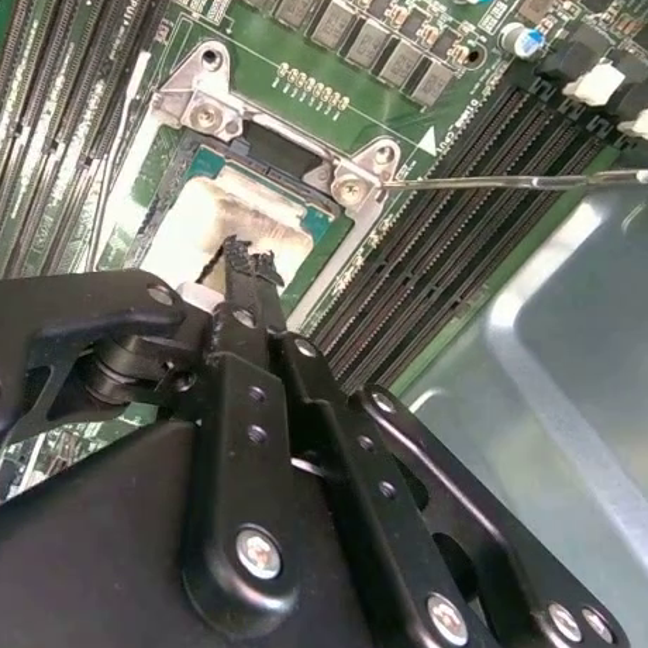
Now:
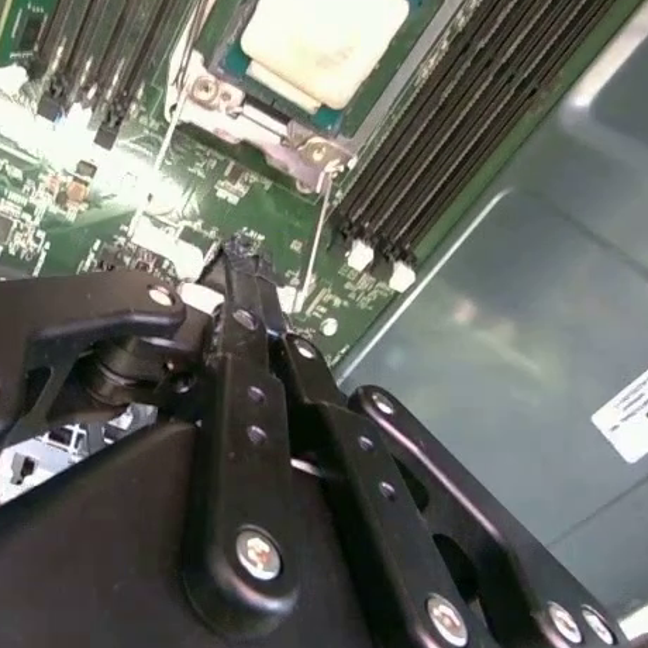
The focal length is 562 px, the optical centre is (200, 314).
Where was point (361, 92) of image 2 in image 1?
hidden
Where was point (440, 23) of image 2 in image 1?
[352, 242]
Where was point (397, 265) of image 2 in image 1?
hidden
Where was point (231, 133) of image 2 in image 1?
hidden
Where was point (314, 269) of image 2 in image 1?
hidden
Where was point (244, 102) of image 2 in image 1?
hidden
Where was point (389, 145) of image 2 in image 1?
hidden
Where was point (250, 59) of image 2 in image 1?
hidden
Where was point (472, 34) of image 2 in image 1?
[388, 252]
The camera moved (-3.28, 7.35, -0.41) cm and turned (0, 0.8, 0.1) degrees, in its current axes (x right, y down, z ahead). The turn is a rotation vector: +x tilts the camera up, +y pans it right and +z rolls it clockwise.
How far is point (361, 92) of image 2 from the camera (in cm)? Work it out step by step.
Same point in image 1: hidden, so can't triangulate
Depth ≈ 19.3 cm
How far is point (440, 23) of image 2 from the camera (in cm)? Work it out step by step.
Same point in image 1: (352, 242)
Lens distortion: small
Corrected for the turn = (352, 242) rotated by (0, -0.8, -0.1) degrees = (343, 242)
Shift in y = 242 − 23 = 219 px
Pixels from centre = 242 − 314 = -72 px
Depth = (focal length × move down − pixels from centre × move ahead) ÷ shift = (562 × 7.35 − (-72) × (-0.41)) ÷ 219 = (4130.7 − 29.52) ÷ 219 = 4101.18 ÷ 219 = 18.7 cm
